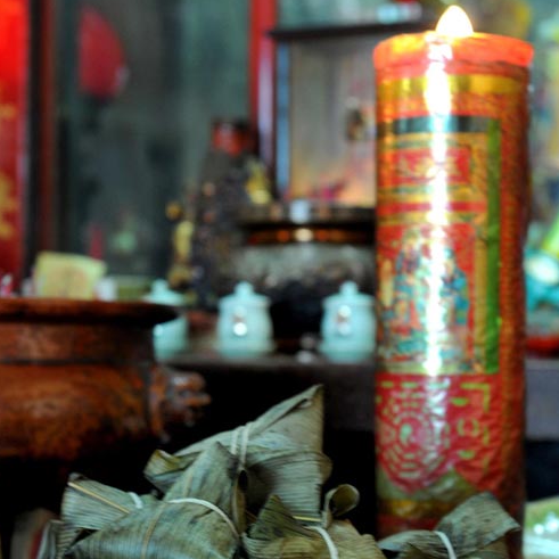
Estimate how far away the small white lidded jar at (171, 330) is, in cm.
297.9
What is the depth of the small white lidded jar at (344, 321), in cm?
274.4
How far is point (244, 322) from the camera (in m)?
2.803
